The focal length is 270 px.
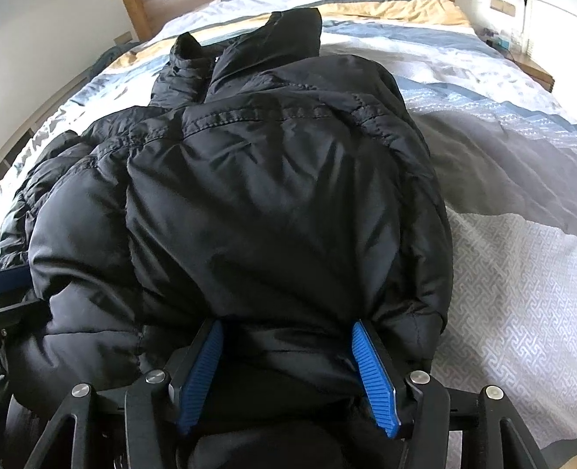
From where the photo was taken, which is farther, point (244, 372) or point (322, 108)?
point (322, 108)

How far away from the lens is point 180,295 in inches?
4.26

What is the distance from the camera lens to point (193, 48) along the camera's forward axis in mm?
385

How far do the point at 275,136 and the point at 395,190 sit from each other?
0.204 feet

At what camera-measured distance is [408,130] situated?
0.136 meters

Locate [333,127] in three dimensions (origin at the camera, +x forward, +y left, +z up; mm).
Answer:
(127, -22, 54)

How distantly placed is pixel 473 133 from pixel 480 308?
0.202 metres

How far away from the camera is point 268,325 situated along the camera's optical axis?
0.109 m

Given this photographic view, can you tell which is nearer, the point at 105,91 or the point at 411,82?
the point at 411,82

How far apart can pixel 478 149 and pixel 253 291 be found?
9.95 inches

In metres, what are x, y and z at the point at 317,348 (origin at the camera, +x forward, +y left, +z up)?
(0.105, -0.012, -0.047)

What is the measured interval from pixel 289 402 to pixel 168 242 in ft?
0.281

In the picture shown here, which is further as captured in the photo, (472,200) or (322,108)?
(472,200)

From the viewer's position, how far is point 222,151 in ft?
0.389

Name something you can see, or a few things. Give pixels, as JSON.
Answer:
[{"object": "bed", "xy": [535, 289]}]

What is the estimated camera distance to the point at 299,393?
0.331ft

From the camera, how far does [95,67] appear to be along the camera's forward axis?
116.8 centimetres

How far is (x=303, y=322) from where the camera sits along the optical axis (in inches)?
4.28
